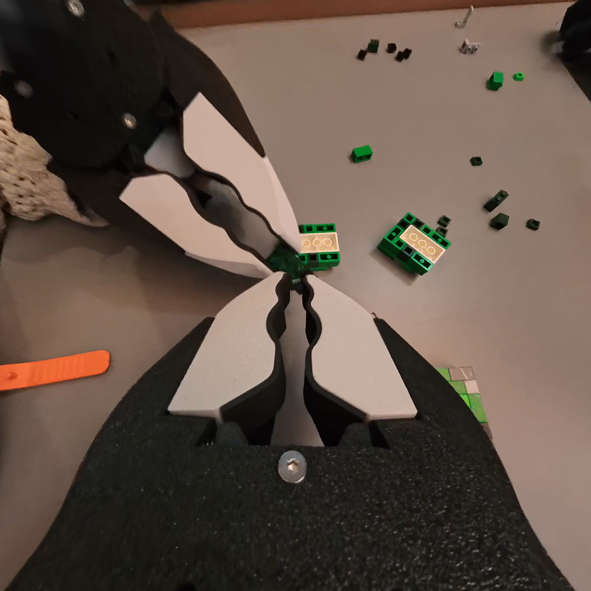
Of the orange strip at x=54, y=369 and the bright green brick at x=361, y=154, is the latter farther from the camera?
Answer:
Yes.
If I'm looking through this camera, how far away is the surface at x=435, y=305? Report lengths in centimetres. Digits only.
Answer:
18.9
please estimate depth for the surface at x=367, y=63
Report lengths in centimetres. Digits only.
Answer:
27.5
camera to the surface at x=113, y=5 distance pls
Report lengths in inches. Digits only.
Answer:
4.1
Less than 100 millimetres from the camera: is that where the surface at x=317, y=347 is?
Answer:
Yes.
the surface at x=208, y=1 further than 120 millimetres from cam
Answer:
Yes.
